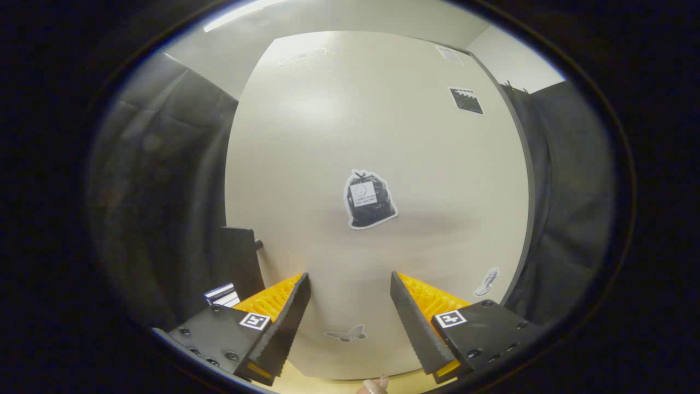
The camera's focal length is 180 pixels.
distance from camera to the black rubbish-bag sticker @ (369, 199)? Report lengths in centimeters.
approximately 14.2 cm
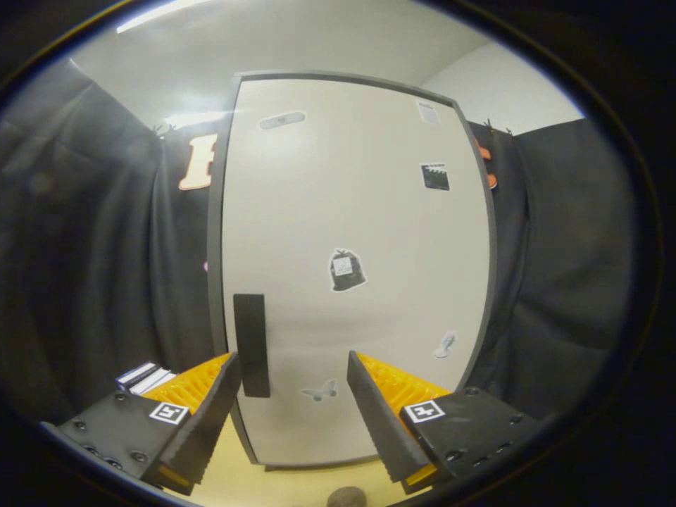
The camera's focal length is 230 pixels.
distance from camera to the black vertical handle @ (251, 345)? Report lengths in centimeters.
approximately 19.4 cm
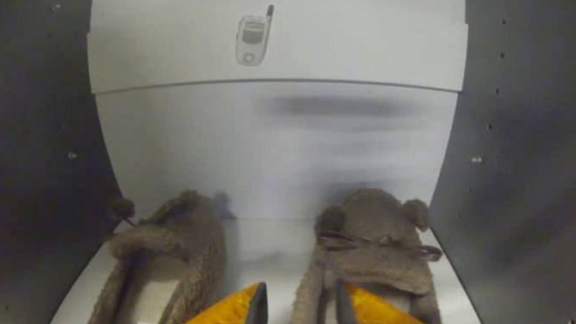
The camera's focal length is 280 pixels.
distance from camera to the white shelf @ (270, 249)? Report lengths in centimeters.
approximately 25.4 cm
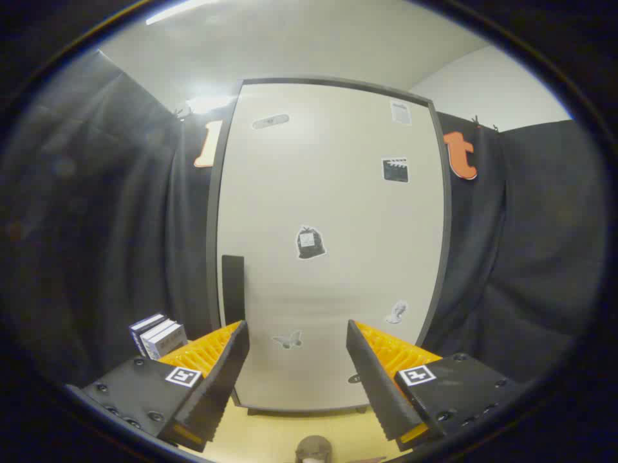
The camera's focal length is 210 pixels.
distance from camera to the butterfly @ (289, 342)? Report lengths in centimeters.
approximately 26.5 cm
